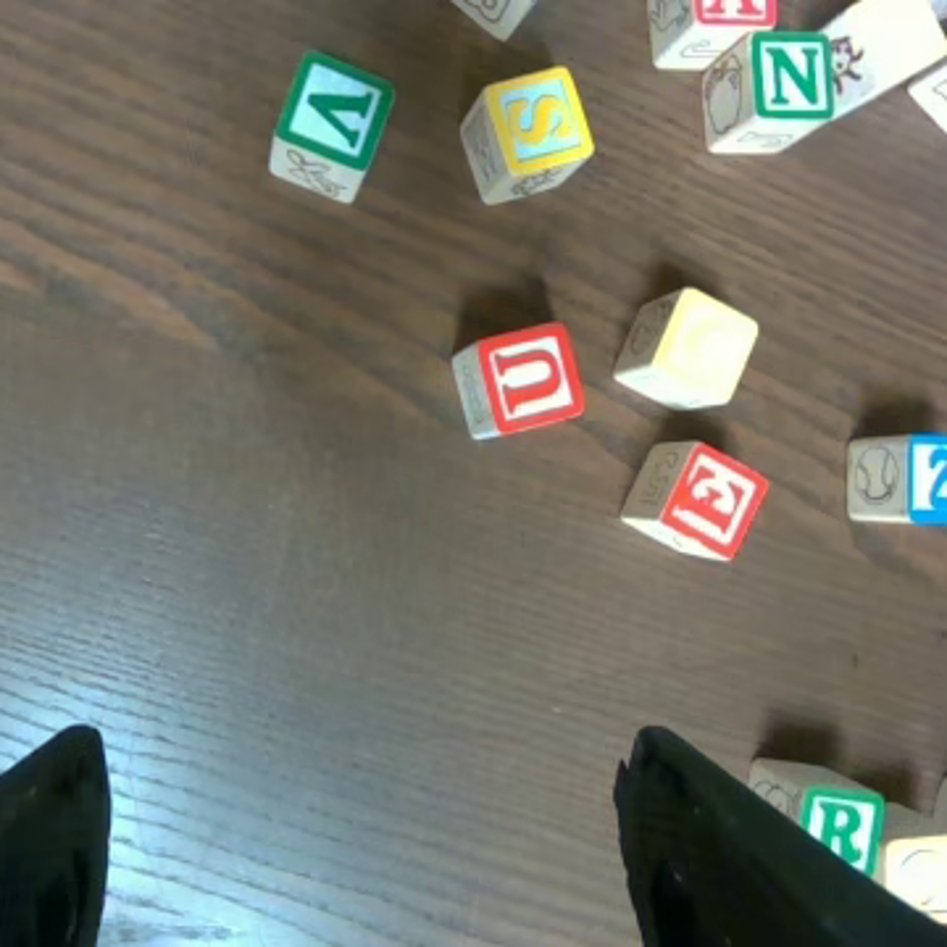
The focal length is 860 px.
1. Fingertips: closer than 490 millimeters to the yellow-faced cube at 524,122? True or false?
True
